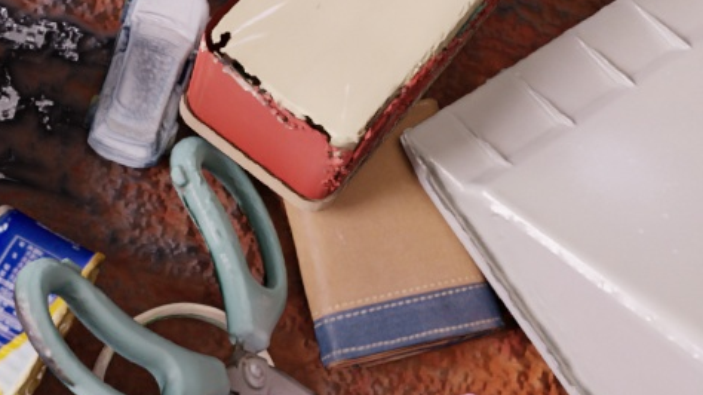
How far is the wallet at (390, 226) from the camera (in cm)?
62.5
